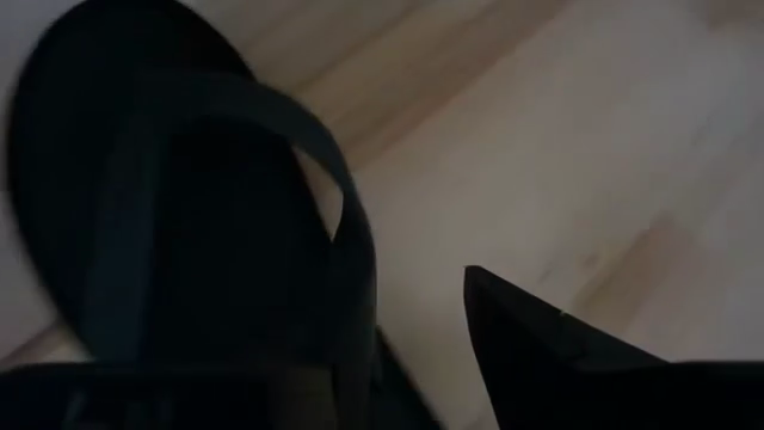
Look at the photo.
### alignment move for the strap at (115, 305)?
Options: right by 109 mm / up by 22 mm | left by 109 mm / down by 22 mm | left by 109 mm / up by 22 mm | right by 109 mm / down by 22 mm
left by 109 mm / down by 22 mm

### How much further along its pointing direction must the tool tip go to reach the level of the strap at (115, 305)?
24 mm

